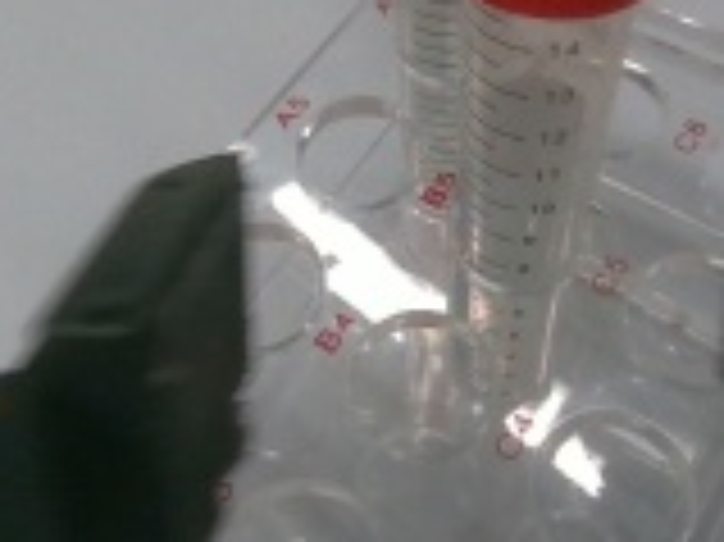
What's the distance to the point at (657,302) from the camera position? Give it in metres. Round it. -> 0.12 metres
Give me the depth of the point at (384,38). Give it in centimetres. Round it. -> 14 centimetres
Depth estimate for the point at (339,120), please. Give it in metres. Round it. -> 0.14 metres
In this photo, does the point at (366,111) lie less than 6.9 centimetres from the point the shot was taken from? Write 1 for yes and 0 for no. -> 0
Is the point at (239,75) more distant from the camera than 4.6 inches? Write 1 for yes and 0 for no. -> 1
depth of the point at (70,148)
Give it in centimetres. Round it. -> 22 centimetres
